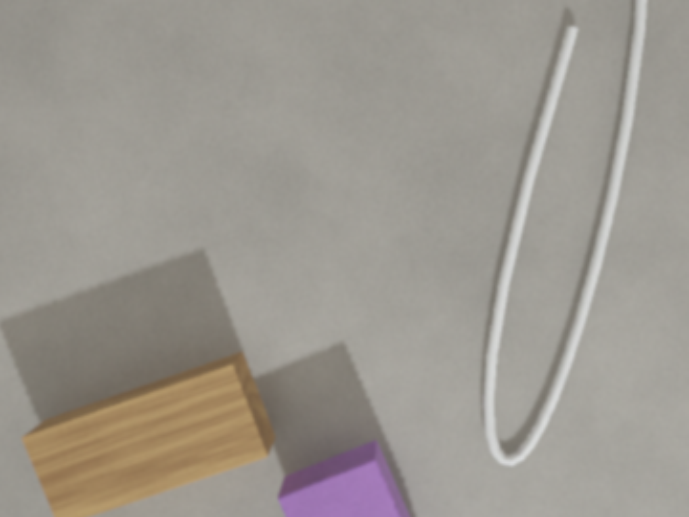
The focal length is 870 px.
In three-dimensional space, how far apart are the block at pixel (349, 512) and the point at (219, 247)?
(a) 9 centimetres (b) 4 centimetres
a
Depth estimate for the block at pixel (349, 512), please.
(a) 27 centimetres (b) 40 centimetres (c) 18 centimetres (d) 59 centimetres
a
Tell me the distance from the viewpoint to the point at (328, 345).
(a) 28 centimetres (b) 48 centimetres
a
Depth estimate for the point at (632, 146), please.
(a) 27 centimetres (b) 53 centimetres
a
Is the camera more than 60 centimetres away from the point at (588, 169)?
(a) No (b) Yes
a
Distance between the point at (479, 41) and the point at (328, 345) please
(a) 11 centimetres (b) 7 centimetres (c) 16 centimetres
a
